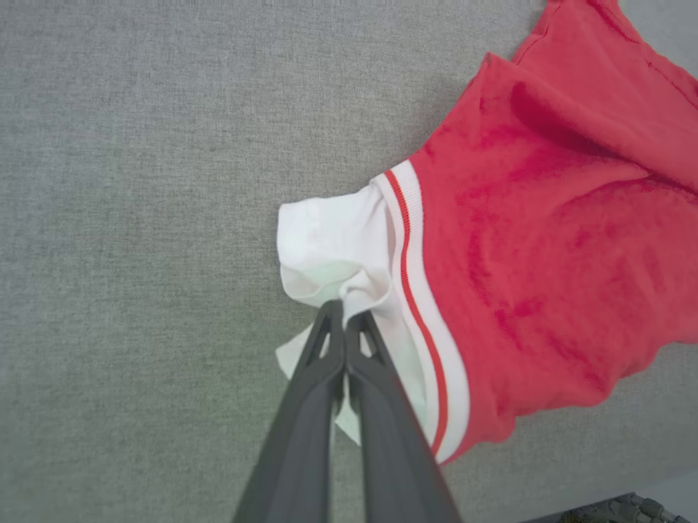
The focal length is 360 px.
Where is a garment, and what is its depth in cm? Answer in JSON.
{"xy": [602, 209], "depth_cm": 19.4}
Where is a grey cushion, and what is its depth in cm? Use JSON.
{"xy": [107, 133], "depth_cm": 15.0}
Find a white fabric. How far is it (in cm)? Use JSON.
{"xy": [334, 229], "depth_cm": 14.3}
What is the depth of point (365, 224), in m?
0.145
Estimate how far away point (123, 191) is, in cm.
14.6
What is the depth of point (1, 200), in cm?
13.5
